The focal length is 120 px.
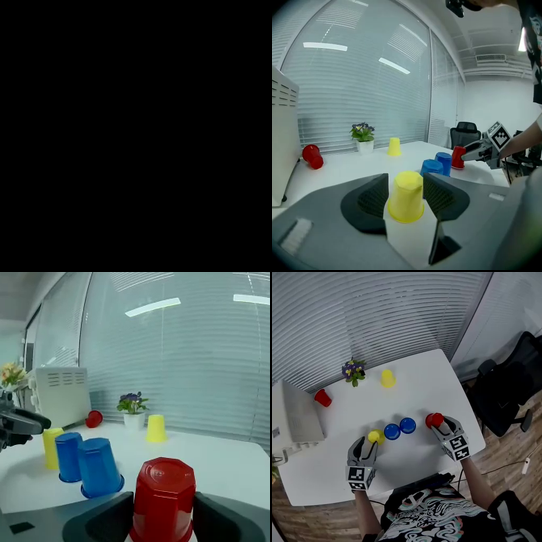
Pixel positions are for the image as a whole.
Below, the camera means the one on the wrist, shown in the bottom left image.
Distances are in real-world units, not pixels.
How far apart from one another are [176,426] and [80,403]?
0.464 metres

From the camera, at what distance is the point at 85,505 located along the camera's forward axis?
0.193 ft

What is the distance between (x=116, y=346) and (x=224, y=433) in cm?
63.6

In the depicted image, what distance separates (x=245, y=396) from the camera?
319 millimetres

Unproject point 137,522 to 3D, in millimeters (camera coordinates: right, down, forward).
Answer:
(-3, 94, 75)

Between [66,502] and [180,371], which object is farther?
[180,371]

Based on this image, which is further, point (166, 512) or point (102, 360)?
point (102, 360)

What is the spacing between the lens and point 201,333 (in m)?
0.392

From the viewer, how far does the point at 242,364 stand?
0.319m

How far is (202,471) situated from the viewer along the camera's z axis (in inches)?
7.53

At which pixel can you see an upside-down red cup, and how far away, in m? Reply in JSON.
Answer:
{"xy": [163, 504], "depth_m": 0.063}

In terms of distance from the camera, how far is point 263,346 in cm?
26.7

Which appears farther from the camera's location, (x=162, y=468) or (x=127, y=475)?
(x=127, y=475)

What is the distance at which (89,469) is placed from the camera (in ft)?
0.498

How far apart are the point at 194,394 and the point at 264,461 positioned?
0.320 meters

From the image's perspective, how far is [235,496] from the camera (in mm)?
112

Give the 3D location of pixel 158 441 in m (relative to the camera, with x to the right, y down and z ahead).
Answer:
(0.070, 0.103, 0.353)

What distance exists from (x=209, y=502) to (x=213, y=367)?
44.9 cm
